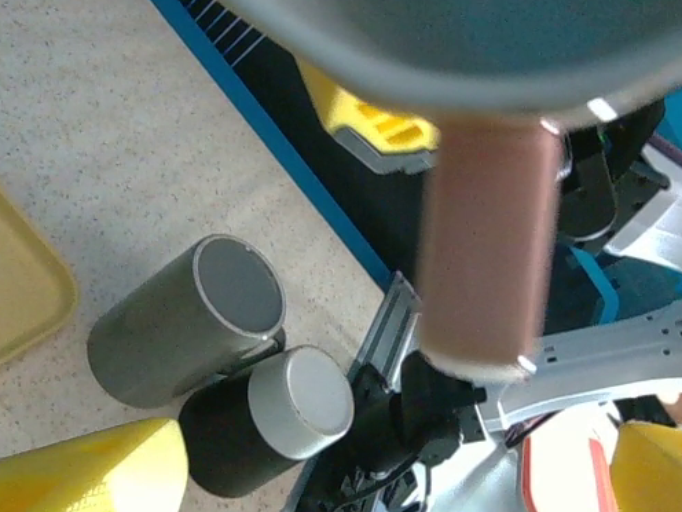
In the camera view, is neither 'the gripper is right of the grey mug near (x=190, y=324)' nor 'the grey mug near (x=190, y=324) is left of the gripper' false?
yes

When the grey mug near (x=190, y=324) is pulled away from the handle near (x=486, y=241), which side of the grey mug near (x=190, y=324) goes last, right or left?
right

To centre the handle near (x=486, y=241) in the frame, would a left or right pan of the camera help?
right

